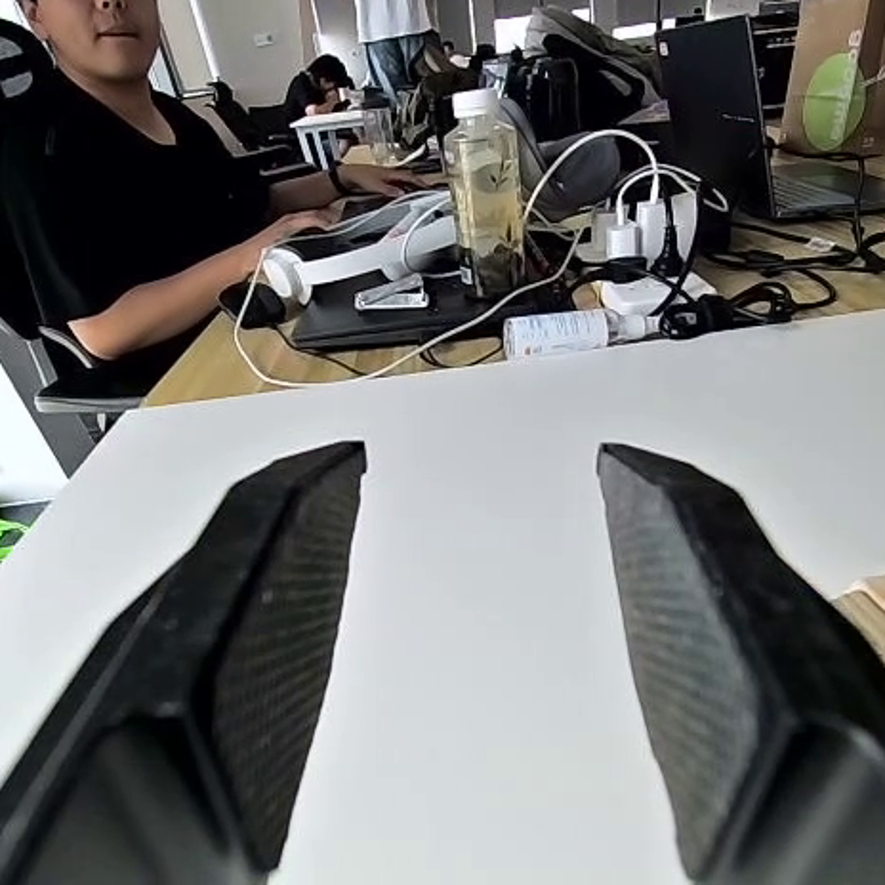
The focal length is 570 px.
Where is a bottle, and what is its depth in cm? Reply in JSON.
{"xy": [479, 149], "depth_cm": 51.3}
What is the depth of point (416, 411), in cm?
45.8
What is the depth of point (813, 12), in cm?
111.1
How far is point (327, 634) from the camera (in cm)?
8.0
